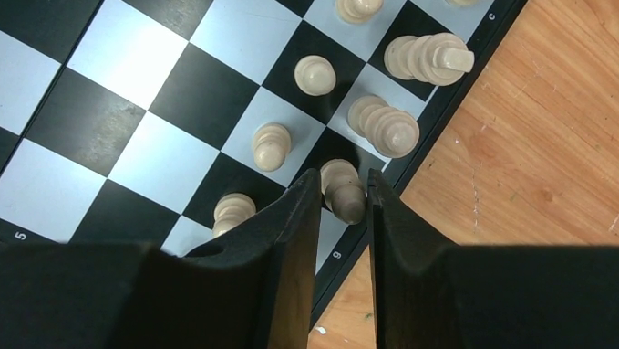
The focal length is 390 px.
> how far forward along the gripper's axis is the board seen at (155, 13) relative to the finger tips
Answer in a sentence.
I'd say 1.8 inches.
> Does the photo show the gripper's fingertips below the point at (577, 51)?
Yes.
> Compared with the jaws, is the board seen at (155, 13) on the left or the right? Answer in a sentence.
For the board seen at (155, 13), it's left.
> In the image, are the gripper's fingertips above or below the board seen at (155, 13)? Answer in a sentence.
In the image, the gripper's fingertips are below the board seen at (155, 13).
